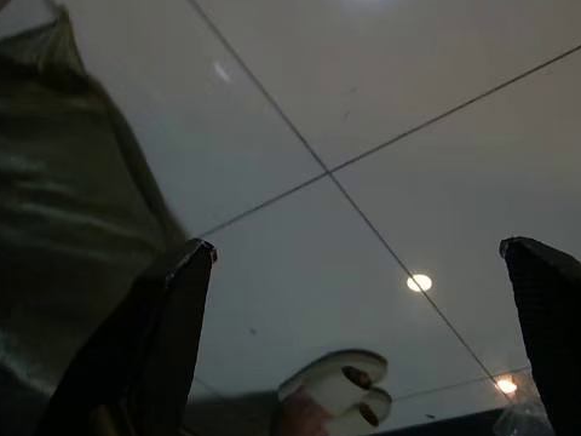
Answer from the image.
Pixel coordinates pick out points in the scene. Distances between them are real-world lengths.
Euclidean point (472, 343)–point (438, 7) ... 23.4 in
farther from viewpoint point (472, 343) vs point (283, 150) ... point (472, 343)
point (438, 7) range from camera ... 20.9 in
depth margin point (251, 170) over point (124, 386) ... 25.0 in
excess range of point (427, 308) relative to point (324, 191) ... 4.8 in
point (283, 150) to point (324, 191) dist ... 3.5 in
